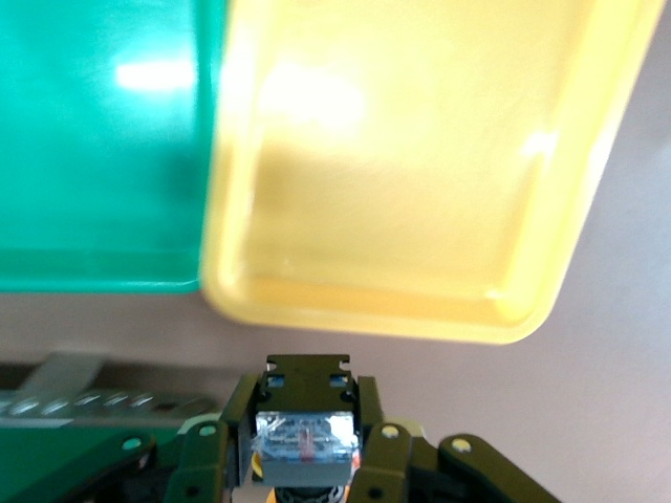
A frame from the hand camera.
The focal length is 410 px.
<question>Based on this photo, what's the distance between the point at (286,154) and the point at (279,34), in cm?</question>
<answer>7.3 cm</answer>
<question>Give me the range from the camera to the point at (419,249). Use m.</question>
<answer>0.313 m</answer>
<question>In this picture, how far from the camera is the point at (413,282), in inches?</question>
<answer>12.6 in</answer>
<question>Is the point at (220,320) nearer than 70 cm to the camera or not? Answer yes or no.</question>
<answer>Yes</answer>
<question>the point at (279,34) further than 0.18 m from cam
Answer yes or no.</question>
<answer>Yes</answer>
